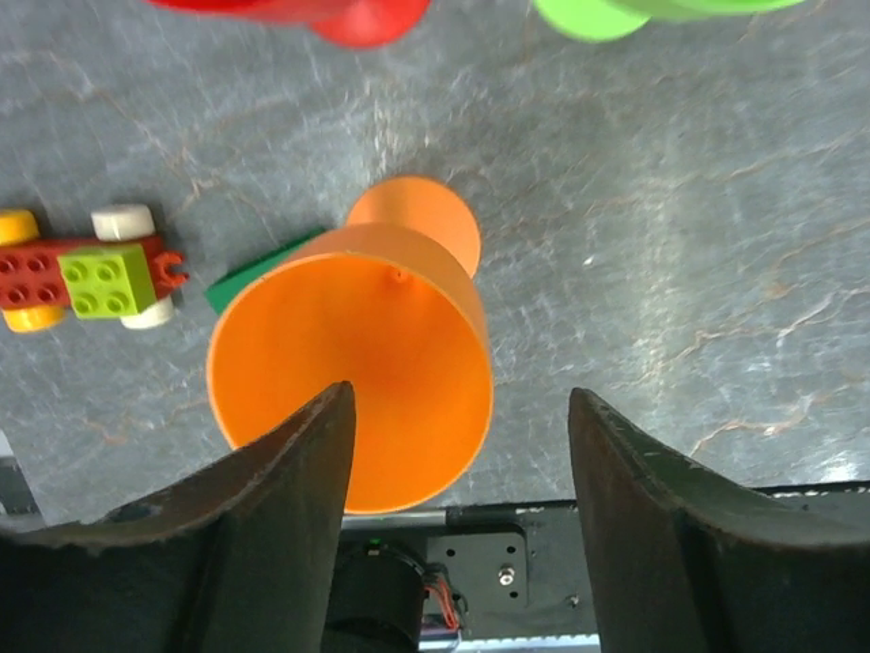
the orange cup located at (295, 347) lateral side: Left.
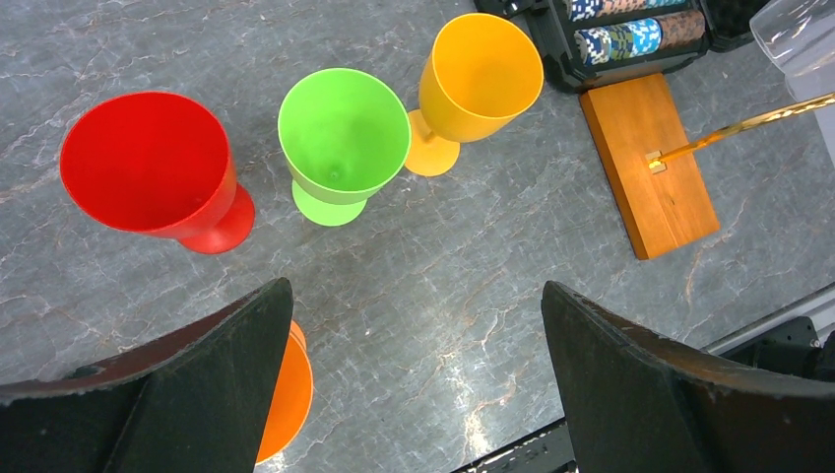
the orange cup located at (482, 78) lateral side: Right.
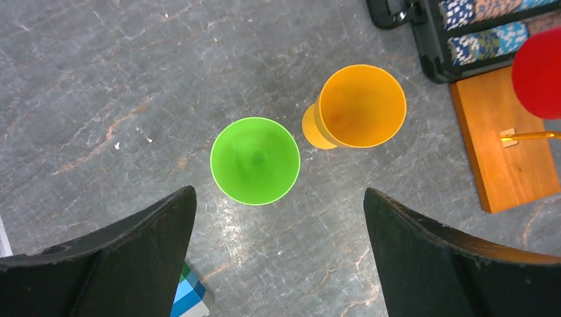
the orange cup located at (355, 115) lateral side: Right.
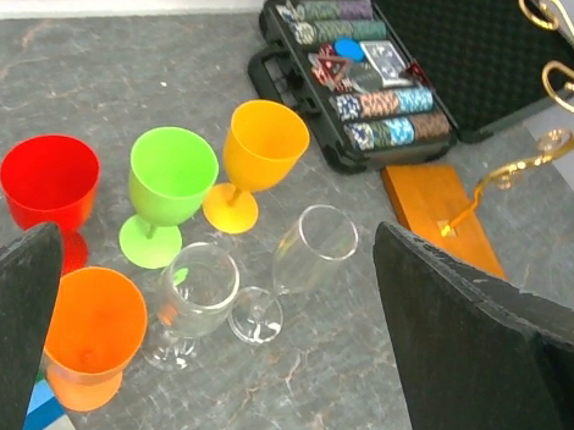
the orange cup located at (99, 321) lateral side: Left.
